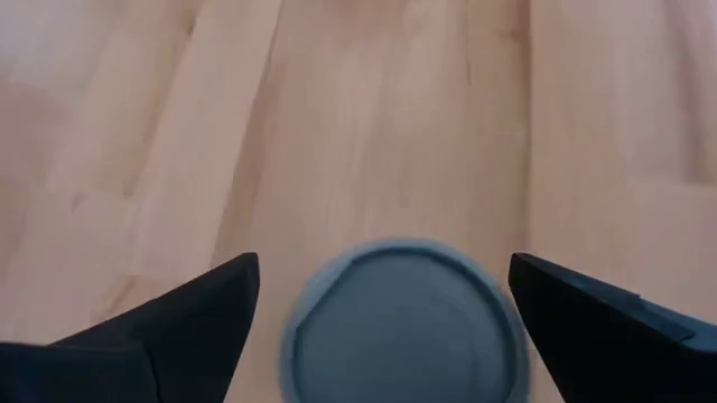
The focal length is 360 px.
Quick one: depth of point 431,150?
I'd estimate 174 mm.
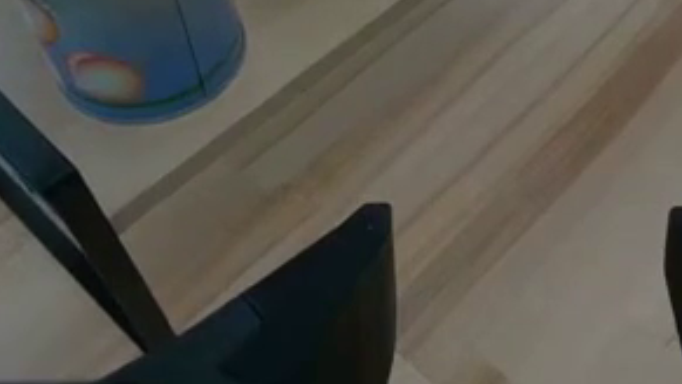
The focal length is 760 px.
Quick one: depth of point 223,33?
I'd estimate 264 mm.
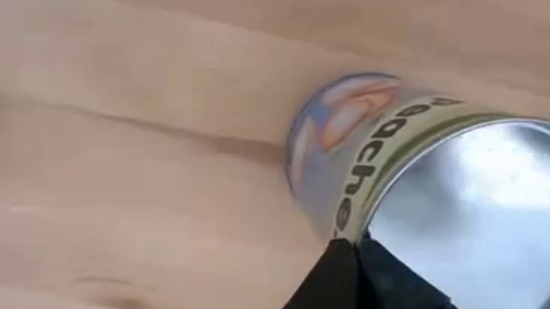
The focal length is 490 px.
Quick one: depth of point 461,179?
I'd estimate 128 mm.
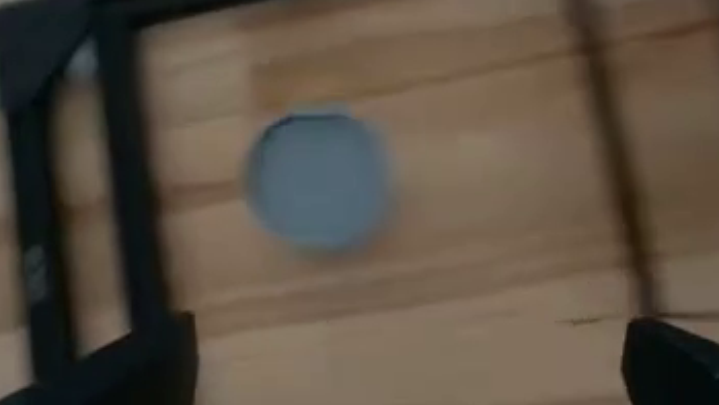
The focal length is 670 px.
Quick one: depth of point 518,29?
I'd estimate 356 mm.
